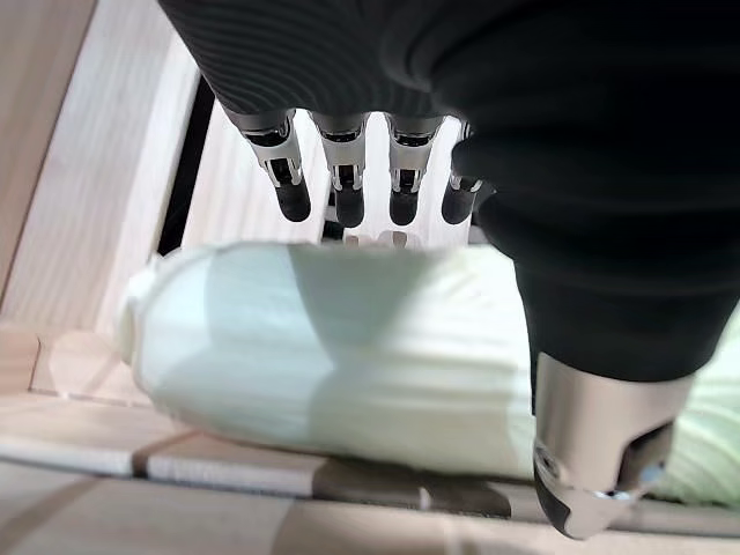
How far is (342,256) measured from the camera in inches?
3.80

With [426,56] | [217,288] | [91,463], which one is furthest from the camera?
[217,288]

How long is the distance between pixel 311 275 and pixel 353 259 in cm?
1.2

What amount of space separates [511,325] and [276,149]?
10.2 cm

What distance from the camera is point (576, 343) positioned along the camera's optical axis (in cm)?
5.1

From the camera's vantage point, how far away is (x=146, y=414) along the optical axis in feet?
0.321

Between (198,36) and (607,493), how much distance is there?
0.359 feet

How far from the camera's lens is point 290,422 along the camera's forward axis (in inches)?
3.43

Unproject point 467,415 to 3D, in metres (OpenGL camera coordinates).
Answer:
(0.021, -0.028, -0.086)

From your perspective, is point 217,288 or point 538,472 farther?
point 217,288

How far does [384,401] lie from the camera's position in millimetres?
85

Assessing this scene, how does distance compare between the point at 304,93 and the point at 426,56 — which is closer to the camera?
the point at 426,56

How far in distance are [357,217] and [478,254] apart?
0.099 metres

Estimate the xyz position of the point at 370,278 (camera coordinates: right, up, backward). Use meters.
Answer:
(-0.002, 0.005, -0.095)

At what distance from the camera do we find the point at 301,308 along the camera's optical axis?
0.308ft

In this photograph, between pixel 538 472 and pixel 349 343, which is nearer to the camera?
pixel 538 472

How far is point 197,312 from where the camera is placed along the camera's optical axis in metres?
0.094

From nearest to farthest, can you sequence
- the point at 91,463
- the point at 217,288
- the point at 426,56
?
the point at 426,56 < the point at 91,463 < the point at 217,288

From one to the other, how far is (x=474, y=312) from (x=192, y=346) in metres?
0.072

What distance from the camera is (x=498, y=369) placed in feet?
0.290

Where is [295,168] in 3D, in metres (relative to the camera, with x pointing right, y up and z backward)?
(-0.034, 0.054, -0.149)

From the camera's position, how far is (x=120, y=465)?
0.074m

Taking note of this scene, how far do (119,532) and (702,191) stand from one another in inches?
3.80
